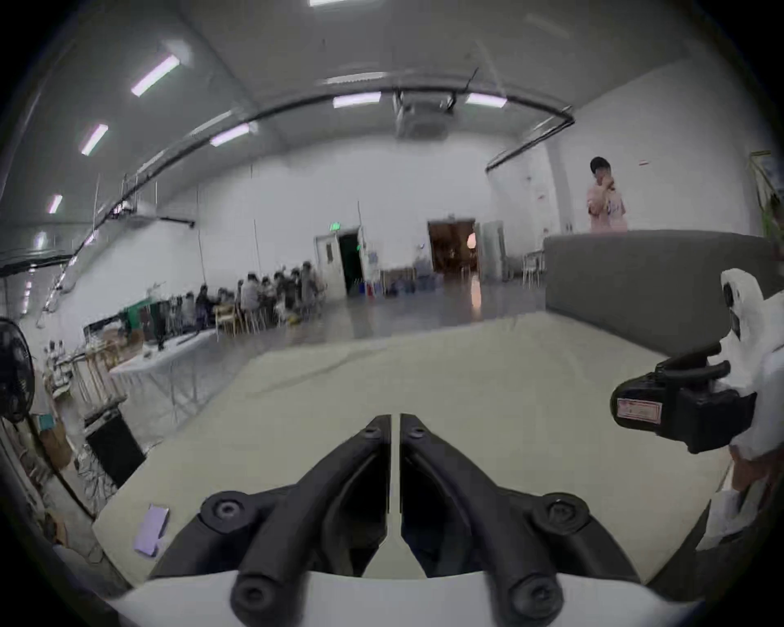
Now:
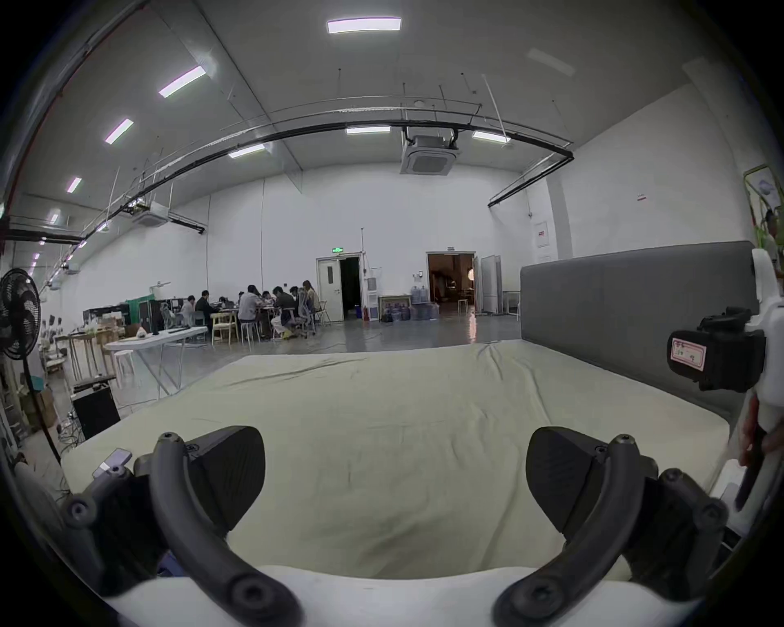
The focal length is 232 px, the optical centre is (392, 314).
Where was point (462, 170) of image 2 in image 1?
[458, 134]
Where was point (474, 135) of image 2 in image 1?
[470, 99]
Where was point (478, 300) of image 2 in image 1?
[482, 267]
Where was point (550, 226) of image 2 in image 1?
[550, 190]
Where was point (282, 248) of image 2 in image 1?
[277, 230]
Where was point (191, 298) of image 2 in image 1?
[190, 294]
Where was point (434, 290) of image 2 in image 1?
[435, 259]
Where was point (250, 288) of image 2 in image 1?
[249, 277]
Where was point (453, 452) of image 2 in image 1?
[528, 449]
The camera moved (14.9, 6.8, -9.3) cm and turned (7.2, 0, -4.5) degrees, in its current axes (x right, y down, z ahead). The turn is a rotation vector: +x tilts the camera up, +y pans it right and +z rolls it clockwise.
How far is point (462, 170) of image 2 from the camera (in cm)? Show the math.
Same point in image 1: (458, 134)
Lens distortion: too large to triangulate
Depth by eye: about 696.8 cm
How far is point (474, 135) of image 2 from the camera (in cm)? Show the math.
Same point in image 1: (470, 99)
Lens distortion: too large to triangulate
Depth by eye: about 489.9 cm
